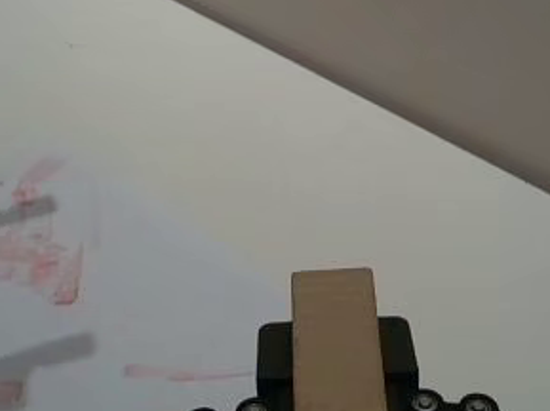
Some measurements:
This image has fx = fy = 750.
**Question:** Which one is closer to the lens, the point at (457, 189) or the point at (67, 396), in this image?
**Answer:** The point at (67, 396)

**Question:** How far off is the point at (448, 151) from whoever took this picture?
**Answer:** 41.4 cm

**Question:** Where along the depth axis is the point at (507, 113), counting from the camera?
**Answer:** 40.2 cm

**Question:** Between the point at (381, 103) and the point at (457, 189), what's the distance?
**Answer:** 8.7 cm

